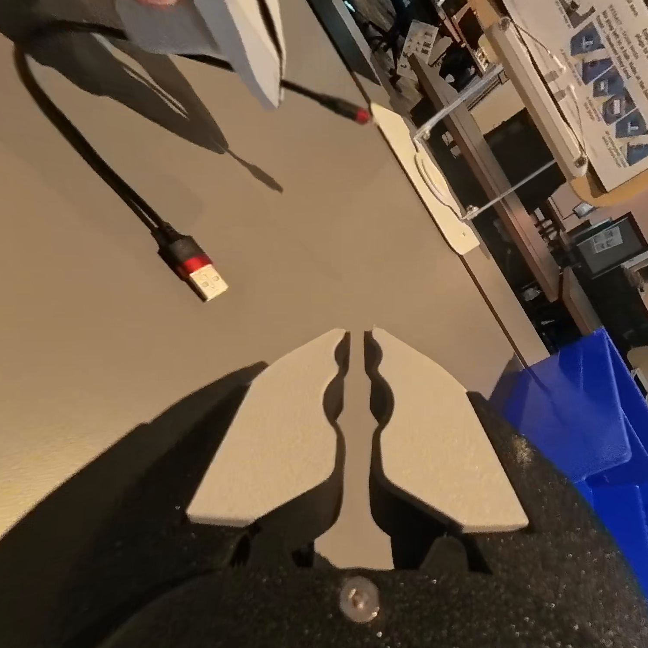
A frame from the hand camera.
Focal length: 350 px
The distance from the camera to the illustrated sheet @ (616, 50) is 410 millimetres.
The estimated distance from the illustrated sheet @ (616, 50) to the point at (2, 417) is 637 millimetres.
Along the camera's viewing axis, the point at (145, 343) is 139 millimetres out.
The estimated distance from the point at (520, 528) to the point at (34, 159) is 193 millimetres.
In camera coordinates, the point at (228, 166) has a depth of 222 millimetres.
The Euclidean distance from the point at (413, 97) to the point at (145, 343) measures 5635 millimetres.
